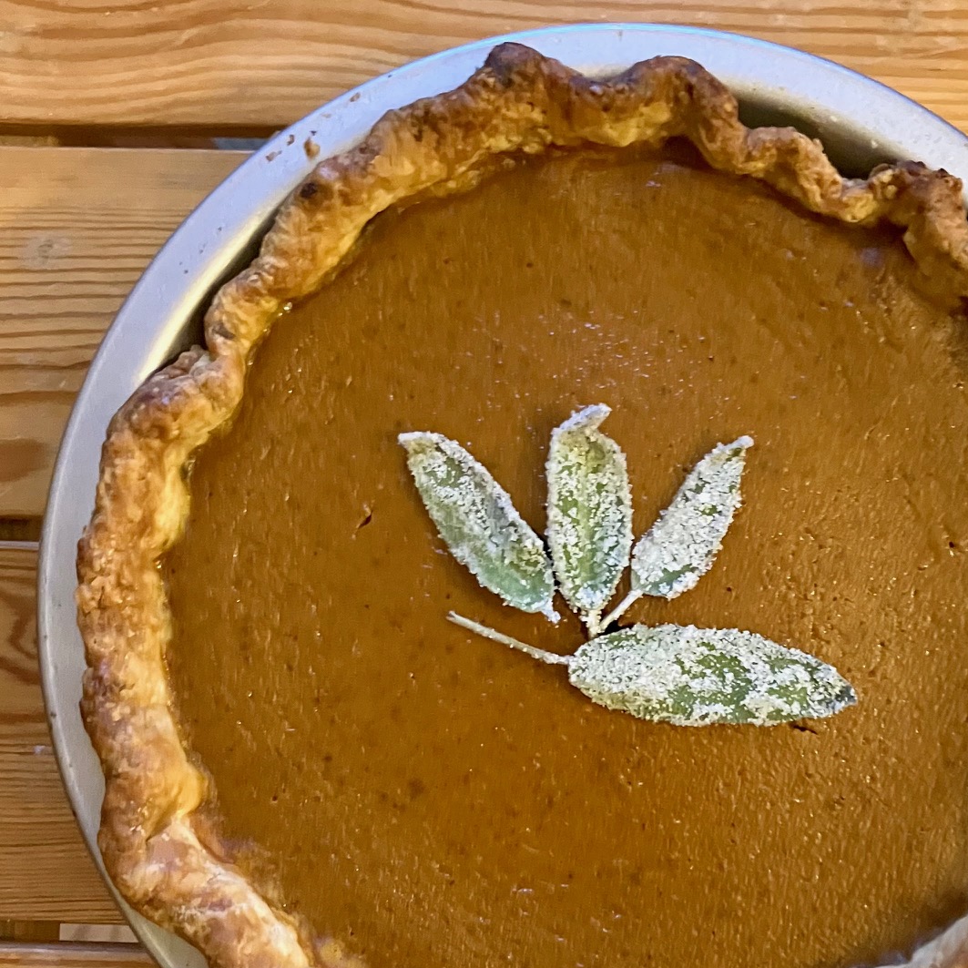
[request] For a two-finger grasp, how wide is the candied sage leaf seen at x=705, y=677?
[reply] 0.8 inches
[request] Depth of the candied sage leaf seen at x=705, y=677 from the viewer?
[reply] 14.0 inches
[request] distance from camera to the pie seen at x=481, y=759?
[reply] 14.2 inches
